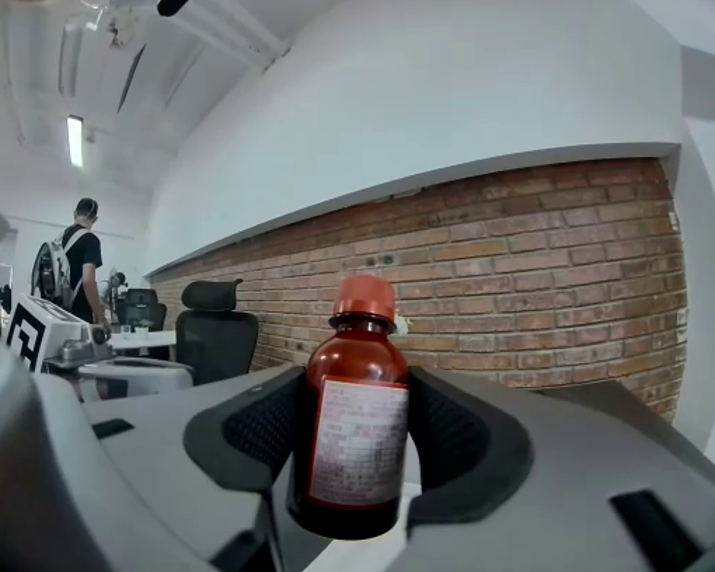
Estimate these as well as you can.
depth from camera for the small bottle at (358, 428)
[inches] 3.1 in
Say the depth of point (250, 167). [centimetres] 102.8 cm
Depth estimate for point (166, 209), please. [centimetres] 211.9 cm
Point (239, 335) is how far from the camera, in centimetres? 84.9 cm
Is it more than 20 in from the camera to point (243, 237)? Yes
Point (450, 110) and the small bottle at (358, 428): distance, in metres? 0.790 m
